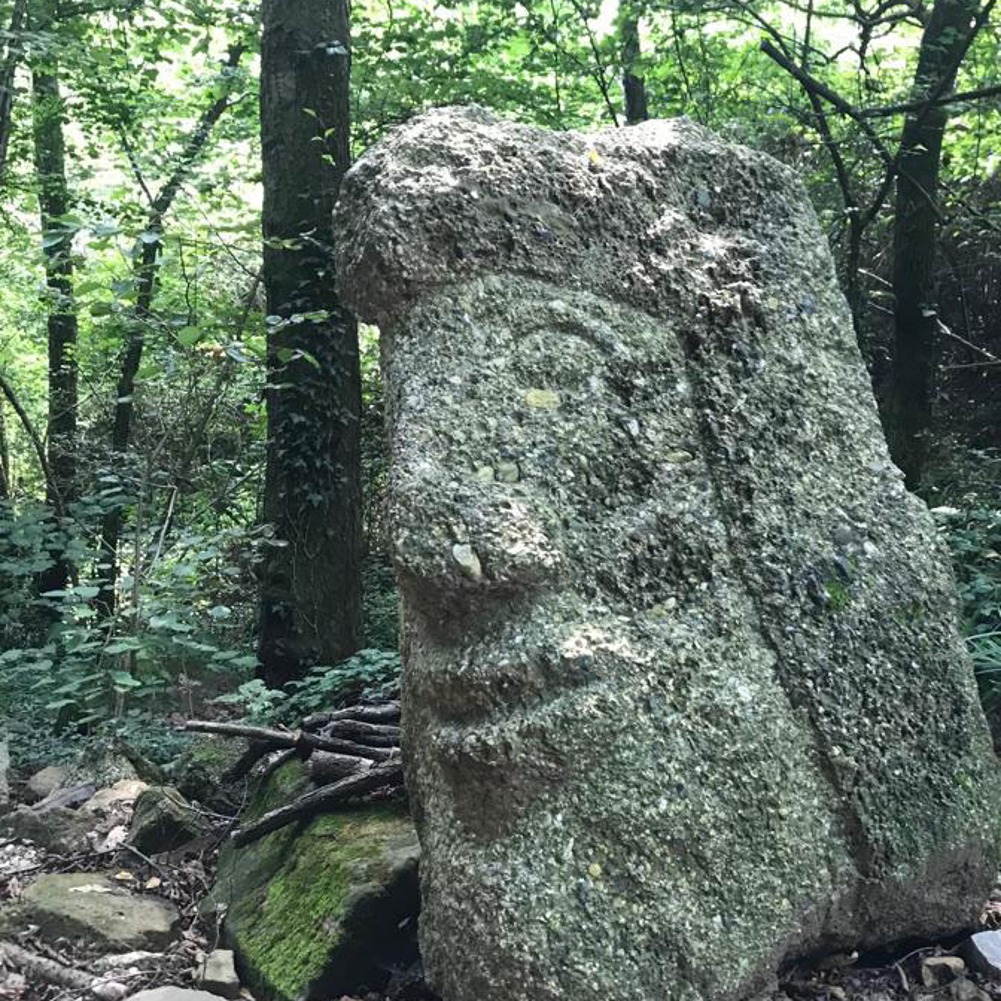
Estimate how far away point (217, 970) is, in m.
2.515
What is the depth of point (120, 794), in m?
3.649
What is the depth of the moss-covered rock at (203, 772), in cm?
379.3
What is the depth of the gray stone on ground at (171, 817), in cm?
328.9
